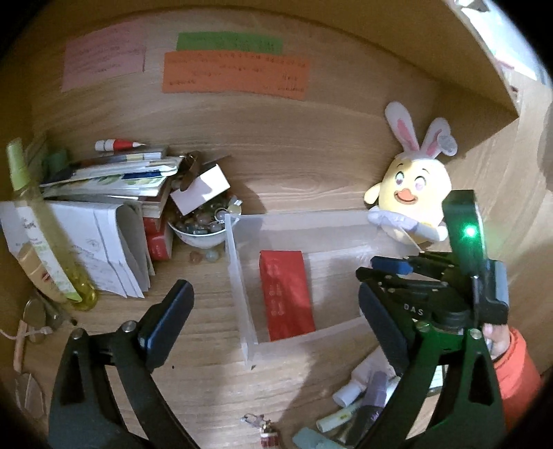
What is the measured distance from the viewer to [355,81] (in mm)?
284

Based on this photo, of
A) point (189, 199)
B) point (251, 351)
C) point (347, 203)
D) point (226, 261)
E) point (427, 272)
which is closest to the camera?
point (251, 351)

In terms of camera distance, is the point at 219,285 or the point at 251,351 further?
the point at 219,285

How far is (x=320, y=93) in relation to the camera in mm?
289

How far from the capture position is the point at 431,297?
0.446 feet

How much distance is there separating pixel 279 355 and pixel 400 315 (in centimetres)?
15.1

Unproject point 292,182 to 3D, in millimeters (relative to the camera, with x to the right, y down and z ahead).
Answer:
(31, -74, 378)

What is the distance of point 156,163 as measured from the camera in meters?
0.202

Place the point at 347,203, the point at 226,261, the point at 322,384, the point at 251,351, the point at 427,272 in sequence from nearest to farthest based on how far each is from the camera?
the point at 251,351
the point at 322,384
the point at 427,272
the point at 226,261
the point at 347,203

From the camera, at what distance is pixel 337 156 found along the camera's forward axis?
371 mm

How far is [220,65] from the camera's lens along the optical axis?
0.224 m

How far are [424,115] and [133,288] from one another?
619mm

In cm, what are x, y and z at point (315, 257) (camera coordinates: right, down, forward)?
(6.2, 5.4, 32.6)

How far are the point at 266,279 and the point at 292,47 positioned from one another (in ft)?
1.070

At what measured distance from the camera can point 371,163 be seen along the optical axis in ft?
1.316

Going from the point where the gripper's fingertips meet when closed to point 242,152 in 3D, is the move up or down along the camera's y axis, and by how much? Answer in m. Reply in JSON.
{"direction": "up", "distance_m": 0.145}

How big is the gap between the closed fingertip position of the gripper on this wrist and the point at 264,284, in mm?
121

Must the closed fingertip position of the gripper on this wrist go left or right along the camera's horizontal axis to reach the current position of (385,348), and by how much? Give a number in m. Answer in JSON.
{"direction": "right", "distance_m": 0.047}

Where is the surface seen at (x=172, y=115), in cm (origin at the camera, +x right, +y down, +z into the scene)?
(-14.7, -15.3, 24.7)

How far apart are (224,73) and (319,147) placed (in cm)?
20.3

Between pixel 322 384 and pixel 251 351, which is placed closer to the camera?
pixel 251 351

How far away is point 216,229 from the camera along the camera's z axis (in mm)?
263

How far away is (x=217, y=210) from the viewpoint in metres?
0.284

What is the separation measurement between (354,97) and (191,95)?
265mm

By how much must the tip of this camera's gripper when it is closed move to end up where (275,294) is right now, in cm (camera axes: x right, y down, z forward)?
(-0.1, 4.9, 10.9)

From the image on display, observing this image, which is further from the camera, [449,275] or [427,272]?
[427,272]

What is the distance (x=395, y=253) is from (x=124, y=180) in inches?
15.11
